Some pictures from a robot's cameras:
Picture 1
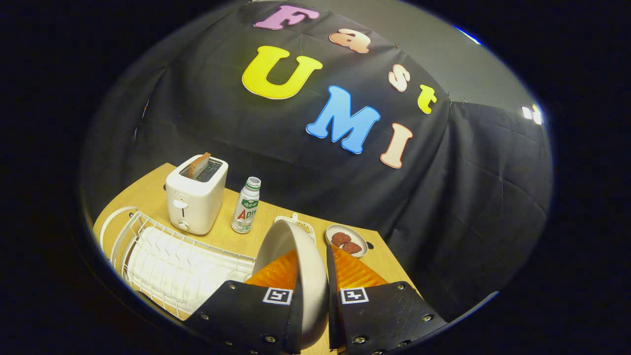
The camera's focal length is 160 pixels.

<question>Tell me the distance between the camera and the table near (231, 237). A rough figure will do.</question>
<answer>38 centimetres</answer>
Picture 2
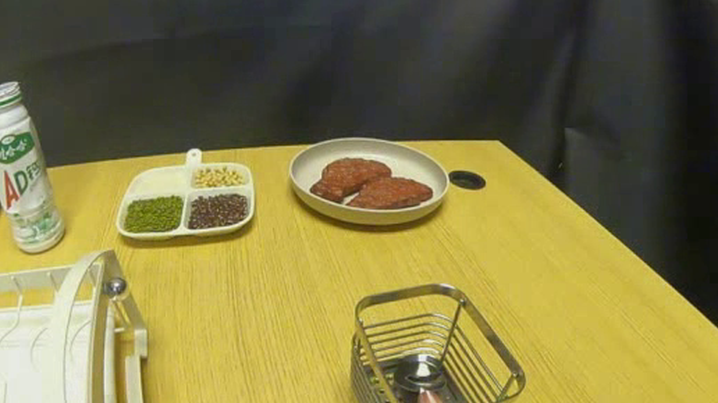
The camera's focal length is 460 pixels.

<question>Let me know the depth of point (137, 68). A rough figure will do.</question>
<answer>68 centimetres</answer>
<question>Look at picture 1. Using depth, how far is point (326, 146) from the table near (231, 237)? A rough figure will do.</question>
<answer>61 centimetres</answer>
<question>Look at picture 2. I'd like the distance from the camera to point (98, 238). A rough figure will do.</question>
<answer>44 centimetres</answer>
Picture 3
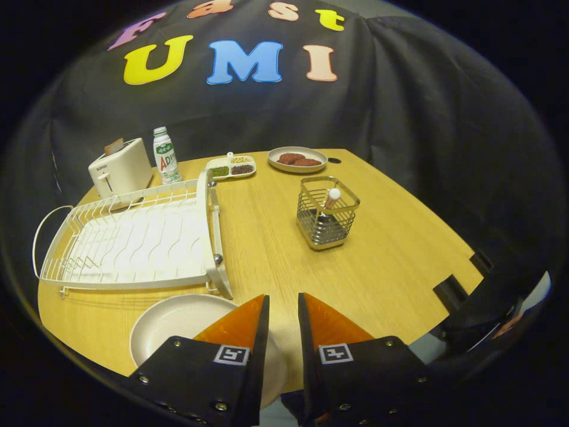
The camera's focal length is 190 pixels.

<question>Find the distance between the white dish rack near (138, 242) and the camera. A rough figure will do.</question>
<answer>29 centimetres</answer>
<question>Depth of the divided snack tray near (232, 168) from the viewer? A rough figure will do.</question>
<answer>57 centimetres</answer>
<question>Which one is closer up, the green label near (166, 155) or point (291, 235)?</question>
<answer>point (291, 235)</answer>
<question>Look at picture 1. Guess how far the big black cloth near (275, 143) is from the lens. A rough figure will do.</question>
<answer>68 centimetres</answer>
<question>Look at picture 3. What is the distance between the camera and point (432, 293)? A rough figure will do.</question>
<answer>22 centimetres</answer>
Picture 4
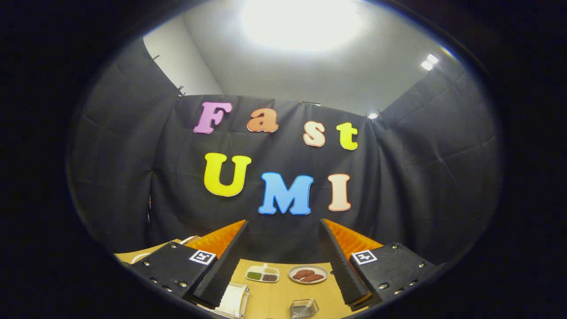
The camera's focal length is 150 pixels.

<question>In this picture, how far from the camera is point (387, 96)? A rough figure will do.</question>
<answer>188 centimetres</answer>
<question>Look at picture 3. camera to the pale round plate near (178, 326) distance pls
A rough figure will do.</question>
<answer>17 centimetres</answer>
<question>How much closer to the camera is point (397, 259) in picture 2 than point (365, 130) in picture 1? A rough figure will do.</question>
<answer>36 centimetres</answer>
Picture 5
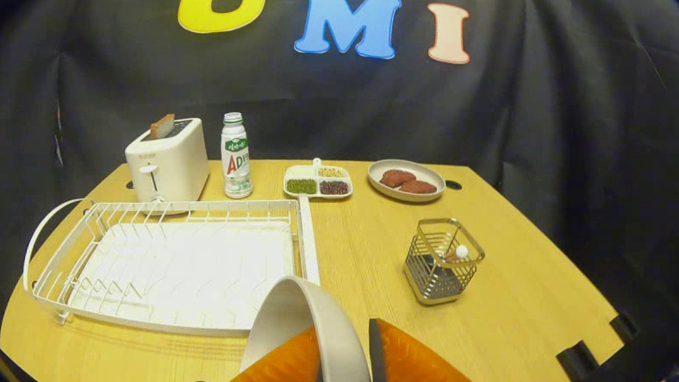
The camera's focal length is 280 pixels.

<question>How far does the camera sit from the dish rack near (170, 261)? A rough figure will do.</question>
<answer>37 centimetres</answer>
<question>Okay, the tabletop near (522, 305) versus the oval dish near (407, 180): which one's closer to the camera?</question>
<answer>the tabletop</answer>
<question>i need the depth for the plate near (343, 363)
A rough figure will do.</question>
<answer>9 centimetres</answer>
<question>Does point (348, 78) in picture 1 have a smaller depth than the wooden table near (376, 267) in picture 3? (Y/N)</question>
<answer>N</answer>
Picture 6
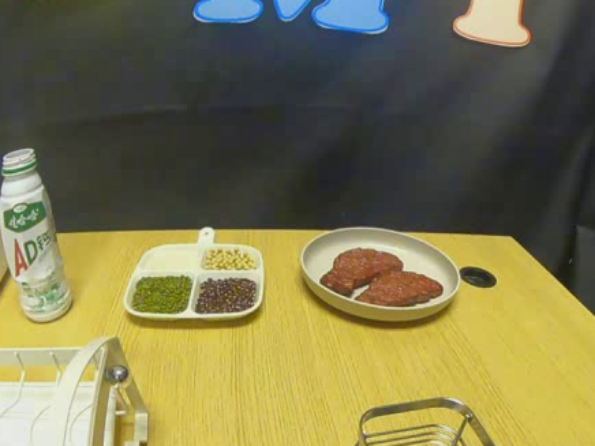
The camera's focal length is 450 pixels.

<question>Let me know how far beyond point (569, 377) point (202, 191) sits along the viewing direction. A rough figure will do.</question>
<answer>44 centimetres</answer>
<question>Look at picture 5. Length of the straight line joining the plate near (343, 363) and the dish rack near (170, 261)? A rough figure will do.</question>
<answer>39 centimetres</answer>
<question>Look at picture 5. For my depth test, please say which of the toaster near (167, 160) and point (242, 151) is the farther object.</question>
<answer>point (242, 151)</answer>
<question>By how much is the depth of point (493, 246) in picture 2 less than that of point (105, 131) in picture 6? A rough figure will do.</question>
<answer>25 centimetres</answer>
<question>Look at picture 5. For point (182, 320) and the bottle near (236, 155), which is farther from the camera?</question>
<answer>the bottle near (236, 155)</answer>
